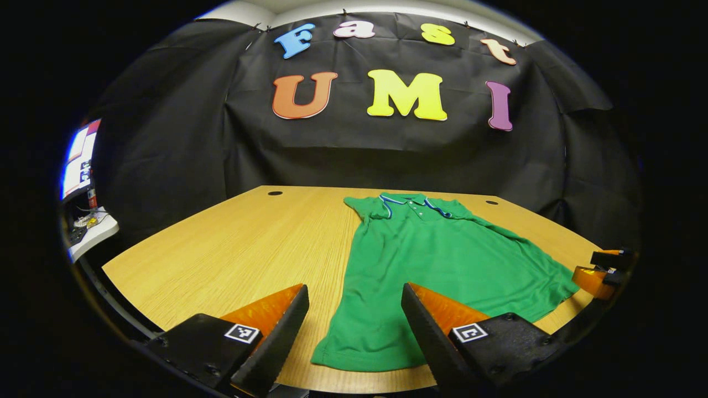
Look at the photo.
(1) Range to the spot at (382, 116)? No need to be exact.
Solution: About 62 cm from the camera.
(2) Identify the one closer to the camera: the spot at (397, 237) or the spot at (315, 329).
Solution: The spot at (315, 329) sits closer.
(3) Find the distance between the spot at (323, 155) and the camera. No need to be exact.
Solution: 66 cm.
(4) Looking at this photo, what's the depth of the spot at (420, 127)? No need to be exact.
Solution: Its depth is about 61 cm.
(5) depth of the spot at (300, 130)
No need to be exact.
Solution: Somewhere near 63 cm.
